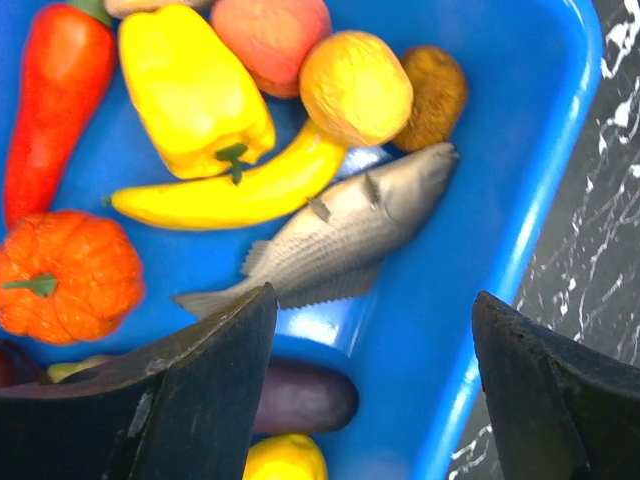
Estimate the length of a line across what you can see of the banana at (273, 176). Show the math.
Real size: about 13.0 cm
Endpoints: (146, 223), (345, 150)
Apparent size = sqrt((345 - 146)^2 + (223 - 150)^2) = 212 px
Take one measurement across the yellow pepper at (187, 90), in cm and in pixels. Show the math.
Real size: about 5.8 cm
Endpoints: (139, 115), (241, 64)
Apparent size = sqrt((241 - 139)^2 + (115 - 64)^2) = 114 px
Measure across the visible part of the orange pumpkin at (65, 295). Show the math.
Real size: about 7.6 cm
Endpoints: (53, 212), (72, 343)
Apparent size = sqrt((72 - 53)^2 + (343 - 212)^2) = 132 px
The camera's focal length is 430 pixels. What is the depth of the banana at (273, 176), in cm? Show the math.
Distance = focal length * real size / apparent size = 430 * 13.0 / 212 = 26.4 cm
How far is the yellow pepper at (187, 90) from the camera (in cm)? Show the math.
Distance = focal length * real size / apparent size = 430 * 5.8 / 114 = 21.9 cm
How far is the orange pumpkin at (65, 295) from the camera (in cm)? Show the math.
Distance = focal length * real size / apparent size = 430 * 7.6 / 132 = 24.8 cm
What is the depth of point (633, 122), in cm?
34.9
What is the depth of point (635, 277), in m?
0.370
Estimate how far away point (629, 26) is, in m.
0.337
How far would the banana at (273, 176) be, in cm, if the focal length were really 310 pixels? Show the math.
Distance = focal length * real size / apparent size = 310 * 13.0 / 212 = 19.0 cm
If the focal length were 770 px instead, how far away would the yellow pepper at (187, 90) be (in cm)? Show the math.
Distance = focal length * real size / apparent size = 770 * 5.8 / 114 = 39.2 cm
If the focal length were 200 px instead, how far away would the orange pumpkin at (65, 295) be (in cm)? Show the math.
Distance = focal length * real size / apparent size = 200 * 7.6 / 132 = 11.5 cm
